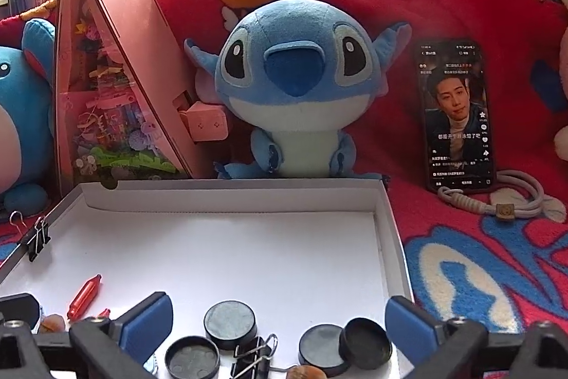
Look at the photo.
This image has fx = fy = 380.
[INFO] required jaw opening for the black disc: 3 cm
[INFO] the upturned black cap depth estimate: 21 cm
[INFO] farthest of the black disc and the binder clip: the black disc
